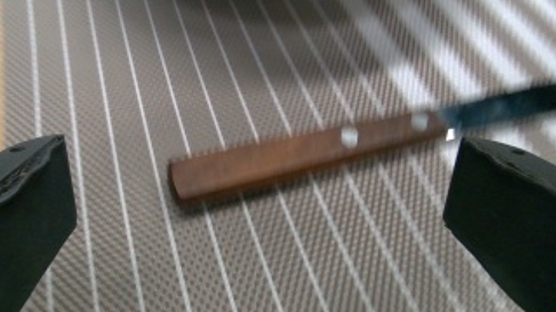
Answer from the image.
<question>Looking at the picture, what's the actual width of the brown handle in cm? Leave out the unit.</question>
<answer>1.4</answer>
